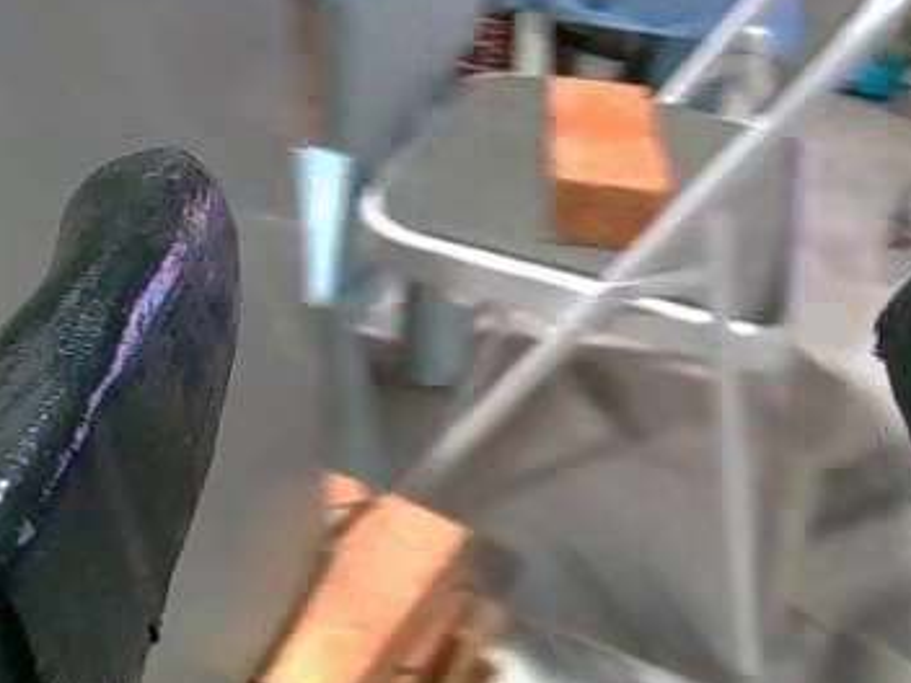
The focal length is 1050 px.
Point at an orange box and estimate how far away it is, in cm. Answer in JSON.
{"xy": [609, 159], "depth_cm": 85.7}
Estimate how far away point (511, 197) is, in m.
0.896
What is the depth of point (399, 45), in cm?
88.0
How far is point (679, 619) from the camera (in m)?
0.997
